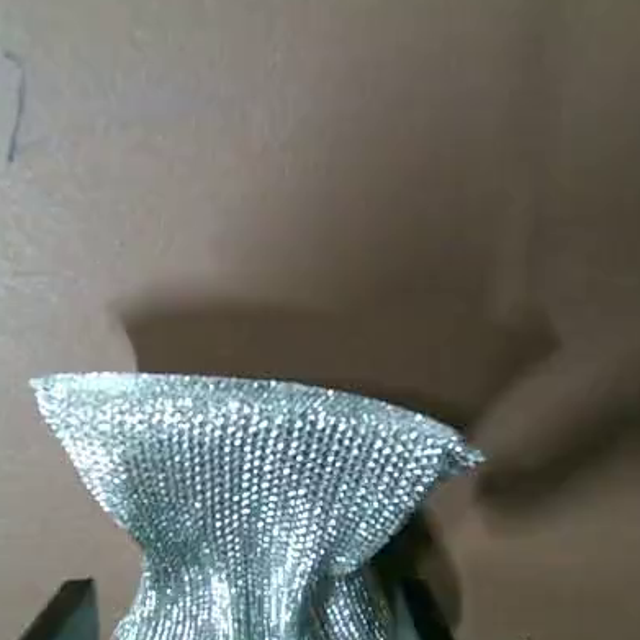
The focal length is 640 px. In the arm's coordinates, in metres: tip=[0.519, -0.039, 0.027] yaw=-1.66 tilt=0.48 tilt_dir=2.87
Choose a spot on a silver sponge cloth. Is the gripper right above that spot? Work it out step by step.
Silver sponge cloth: at (257, 526)
Where the gripper would land: (252, 585)
Error right in the picture ≈ 0.002 m
Error up in the picture ≈ 0.020 m
Picture right, in the arm's axes = (cos(yaw), sin(yaw)) = (cos(-1.66), sin(-1.66)) = (-0.089, -0.996)
Picture up, in the arm's axes = (-sin(yaw), cos(yaw)) = (0.996, -0.089)
Move = error right × picture right + error up × picture up = 0.002 × (-0.089, -0.996) + 0.020 × (0.996, -0.089) = (0.020, -0.004) m
Goal = tip + move = (0.519, -0.039) + (0.020, -0.004) = (0.539, -0.043) m
Distance to move = √(0.020² + (-0.004)²) = 0.02040 m
Lined up (within 0.02 m)? 0.02040 ≥ 0.02, so no
